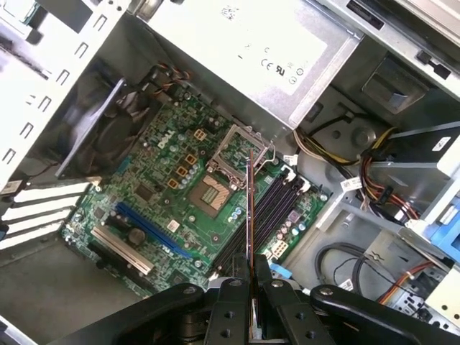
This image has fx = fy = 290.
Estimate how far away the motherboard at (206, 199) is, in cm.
36.3
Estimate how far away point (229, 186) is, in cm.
34.3
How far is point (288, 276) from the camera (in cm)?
33.3
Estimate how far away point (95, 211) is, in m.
0.355
